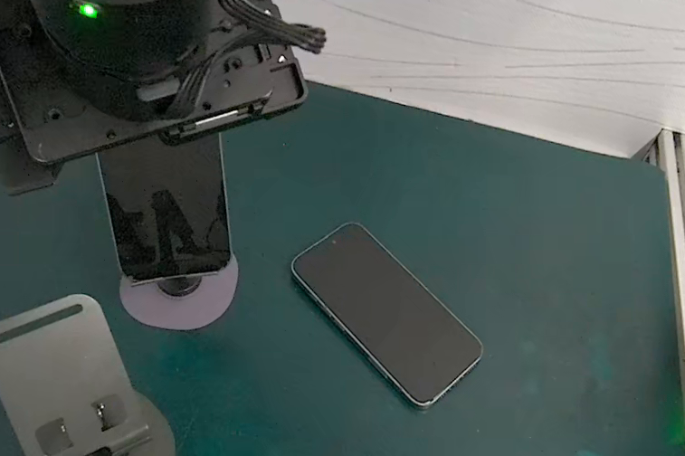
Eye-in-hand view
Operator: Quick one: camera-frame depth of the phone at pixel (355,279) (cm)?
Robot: 46.5 cm.
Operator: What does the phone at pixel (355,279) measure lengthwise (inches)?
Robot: 5.8 in.
